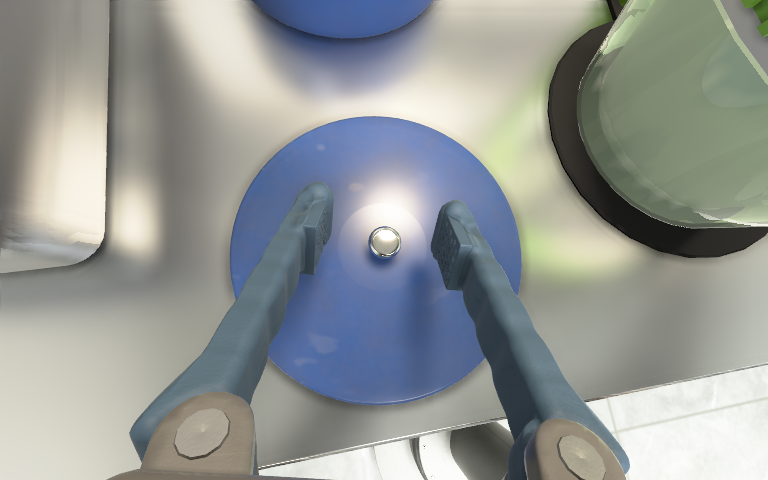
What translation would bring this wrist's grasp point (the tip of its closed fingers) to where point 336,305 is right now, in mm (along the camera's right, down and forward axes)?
(-30, 52, 36)

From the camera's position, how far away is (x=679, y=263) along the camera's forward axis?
26.6 cm

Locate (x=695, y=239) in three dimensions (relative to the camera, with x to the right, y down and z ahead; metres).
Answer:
(0.249, 0.000, 0.266)

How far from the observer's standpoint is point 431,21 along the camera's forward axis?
290mm

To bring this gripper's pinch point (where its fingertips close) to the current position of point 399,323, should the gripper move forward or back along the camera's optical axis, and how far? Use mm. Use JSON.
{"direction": "forward", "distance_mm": 38}

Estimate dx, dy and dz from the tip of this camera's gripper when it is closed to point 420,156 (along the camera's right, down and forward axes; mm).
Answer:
(26, -51, 66)

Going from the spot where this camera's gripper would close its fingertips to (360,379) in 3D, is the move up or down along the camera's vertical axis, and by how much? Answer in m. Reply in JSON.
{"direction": "down", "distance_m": 0.096}

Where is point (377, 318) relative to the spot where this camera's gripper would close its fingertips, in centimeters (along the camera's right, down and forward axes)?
(-0.4, 6.1, 3.7)

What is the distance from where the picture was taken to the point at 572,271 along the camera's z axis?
254mm

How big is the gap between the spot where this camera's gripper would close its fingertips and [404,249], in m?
0.053

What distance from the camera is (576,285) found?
0.827ft

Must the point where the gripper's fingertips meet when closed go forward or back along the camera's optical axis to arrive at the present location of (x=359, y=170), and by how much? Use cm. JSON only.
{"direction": "forward", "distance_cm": 5.8}

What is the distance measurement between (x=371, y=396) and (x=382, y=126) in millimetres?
184

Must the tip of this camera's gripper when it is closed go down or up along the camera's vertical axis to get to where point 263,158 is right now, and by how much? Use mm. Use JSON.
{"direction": "up", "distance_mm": 50}

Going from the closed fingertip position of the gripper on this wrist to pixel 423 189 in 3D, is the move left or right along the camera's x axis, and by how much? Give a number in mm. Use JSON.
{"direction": "right", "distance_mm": 28}

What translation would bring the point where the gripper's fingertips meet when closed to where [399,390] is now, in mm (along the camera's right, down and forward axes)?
(9, 104, 30)

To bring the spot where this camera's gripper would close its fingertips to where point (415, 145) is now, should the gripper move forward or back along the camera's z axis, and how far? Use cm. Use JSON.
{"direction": "forward", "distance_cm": 6.7}

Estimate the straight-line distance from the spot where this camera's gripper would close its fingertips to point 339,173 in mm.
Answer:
73

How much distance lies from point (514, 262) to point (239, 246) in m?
0.186

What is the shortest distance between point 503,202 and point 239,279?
7.43 inches
